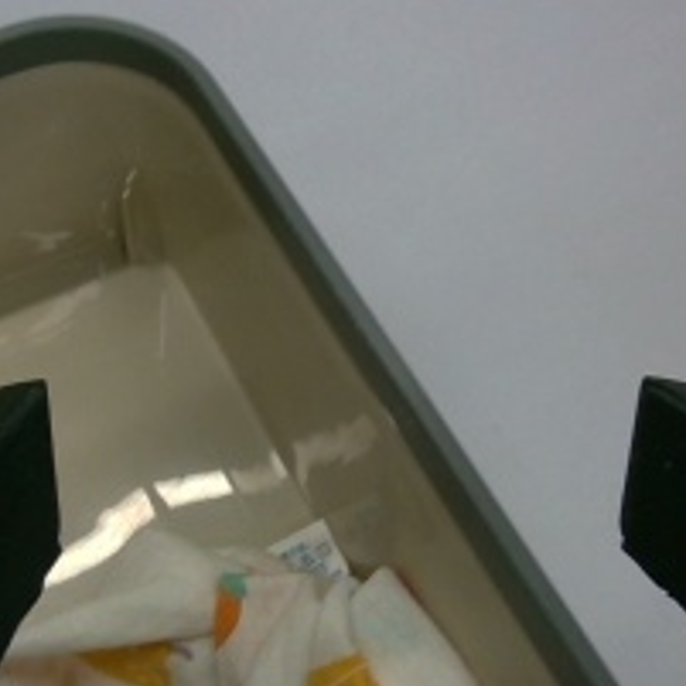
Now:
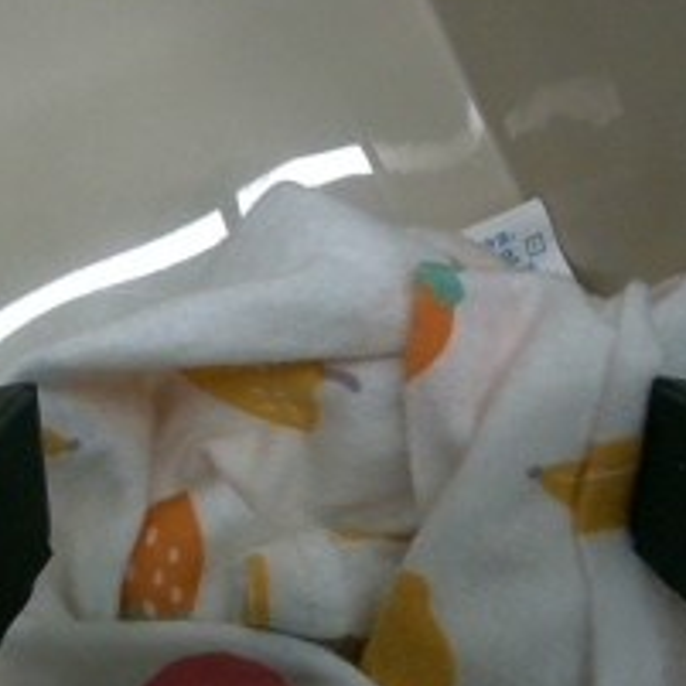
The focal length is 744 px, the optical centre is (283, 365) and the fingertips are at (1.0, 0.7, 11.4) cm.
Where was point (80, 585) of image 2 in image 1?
out of view
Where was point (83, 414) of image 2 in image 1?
out of view
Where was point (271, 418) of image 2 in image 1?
[143, 685]
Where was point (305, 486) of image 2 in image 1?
out of view
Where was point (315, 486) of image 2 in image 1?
out of view
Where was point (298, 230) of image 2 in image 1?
[151, 558]
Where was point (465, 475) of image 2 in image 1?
out of view
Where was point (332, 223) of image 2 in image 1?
[171, 552]
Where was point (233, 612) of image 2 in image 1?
out of view
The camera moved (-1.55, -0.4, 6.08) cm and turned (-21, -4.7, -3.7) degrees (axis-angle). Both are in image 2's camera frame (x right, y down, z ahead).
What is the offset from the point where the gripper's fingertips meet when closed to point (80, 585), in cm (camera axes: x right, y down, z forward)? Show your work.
In image 1: out of view, so can't triangulate
Depth: about 10.3 cm
Right of the camera = (x - centre x) * depth / focal length = (80 - 283) * 10.3 / 744 = -2.8 cm
Down from the camera = (y - centre y) * depth / focal length = (585 - 365) * 10.3 / 744 = 3.0 cm
From the fingertips = (right, down, depth) - fingertips = (-2.8, 3.0, 10.3) - (1.0, 0.7, 11.4) = (-3.8, 2.3, -1.1) cm
Between the fingers? no
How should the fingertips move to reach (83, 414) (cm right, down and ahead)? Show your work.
In image 1: out of view, so can't triangulate
Depth: about 10.3 cm
Right of the camera = (x - centre x) * depth / focal length = (83 - 283) * 10.3 / 744 = -2.8 cm
Down from the camera = (y - centre y) * depth / focal length = (414 - 365) * 10.3 / 744 = 0.7 cm
From the fingertips = (right, down, depth) - fingertips = (-2.8, 0.7, 10.3) - (1.0, 0.7, 11.4) = (-3.8, 0.0, -1.1) cm
Between the fingers? maybe
